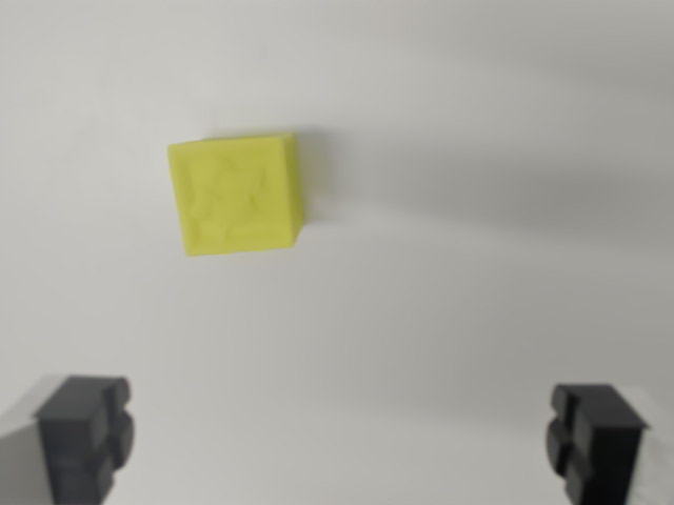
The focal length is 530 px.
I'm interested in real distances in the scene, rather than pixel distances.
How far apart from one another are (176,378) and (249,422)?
0.06 metres

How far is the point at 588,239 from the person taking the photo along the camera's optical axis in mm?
313

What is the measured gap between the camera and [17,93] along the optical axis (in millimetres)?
294

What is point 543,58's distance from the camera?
0.938 feet

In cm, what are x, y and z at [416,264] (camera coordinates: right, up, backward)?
(4.3, -0.6, -31.9)

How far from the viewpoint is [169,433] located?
35.3 cm

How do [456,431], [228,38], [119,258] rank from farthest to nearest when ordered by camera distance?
[456,431] > [119,258] > [228,38]

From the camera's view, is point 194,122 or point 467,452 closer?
point 194,122

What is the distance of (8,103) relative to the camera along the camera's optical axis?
0.30m

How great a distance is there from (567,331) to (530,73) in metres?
0.15

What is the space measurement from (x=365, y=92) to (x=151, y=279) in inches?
6.62

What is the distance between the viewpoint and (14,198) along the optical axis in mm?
310

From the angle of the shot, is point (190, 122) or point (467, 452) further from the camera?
point (467, 452)

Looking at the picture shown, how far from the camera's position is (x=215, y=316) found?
329 mm

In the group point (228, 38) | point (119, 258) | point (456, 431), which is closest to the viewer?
point (228, 38)

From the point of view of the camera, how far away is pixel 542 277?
1.049ft

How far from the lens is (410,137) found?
0.30 metres

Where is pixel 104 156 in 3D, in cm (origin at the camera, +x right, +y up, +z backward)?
(-13.6, 5.5, -30.3)

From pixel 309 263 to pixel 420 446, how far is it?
145 millimetres

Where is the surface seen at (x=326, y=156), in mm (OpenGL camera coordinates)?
(-10, 55, -301)

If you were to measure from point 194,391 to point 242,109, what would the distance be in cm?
18.0

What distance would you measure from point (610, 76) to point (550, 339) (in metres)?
0.15

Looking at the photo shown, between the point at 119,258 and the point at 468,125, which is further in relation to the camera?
the point at 119,258
